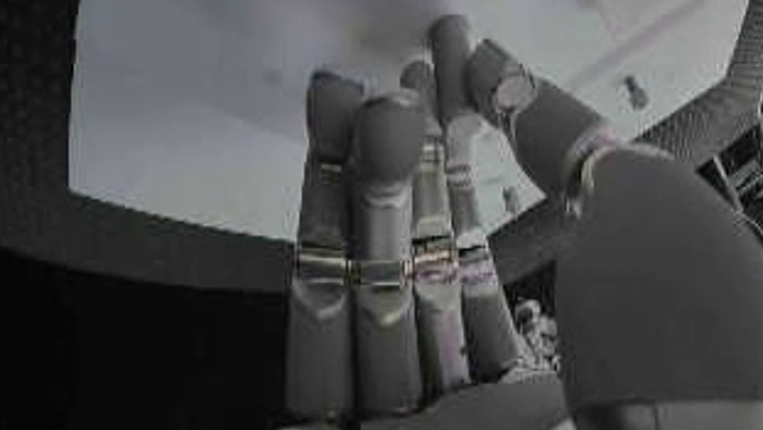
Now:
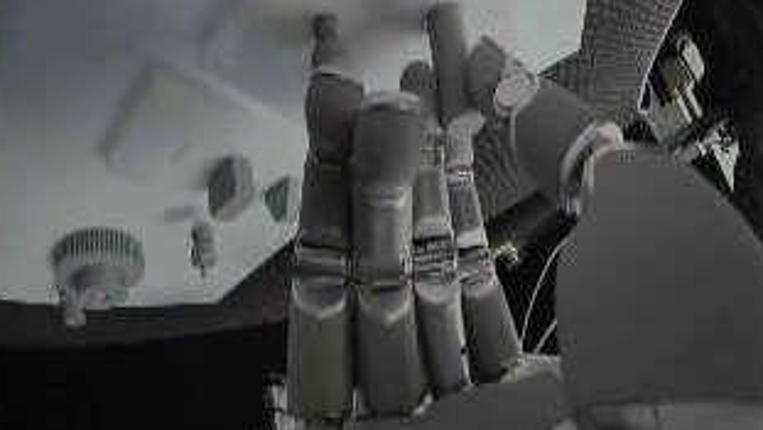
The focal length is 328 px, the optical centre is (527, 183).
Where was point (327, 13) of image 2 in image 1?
[630, 73]
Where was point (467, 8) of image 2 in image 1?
[680, 66]
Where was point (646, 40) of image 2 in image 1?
out of view
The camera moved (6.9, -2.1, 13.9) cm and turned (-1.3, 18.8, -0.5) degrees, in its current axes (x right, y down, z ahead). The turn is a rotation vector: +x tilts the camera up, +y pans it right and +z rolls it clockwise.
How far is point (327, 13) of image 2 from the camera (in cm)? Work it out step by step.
In image 1: (630, 73)
Lens distortion: too large to triangulate
Estimated depth ≈ 9.7 cm
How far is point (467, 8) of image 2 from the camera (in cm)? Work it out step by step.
In image 1: (680, 66)
Lens distortion: too large to triangulate
Estimated depth ≈ 13.9 cm
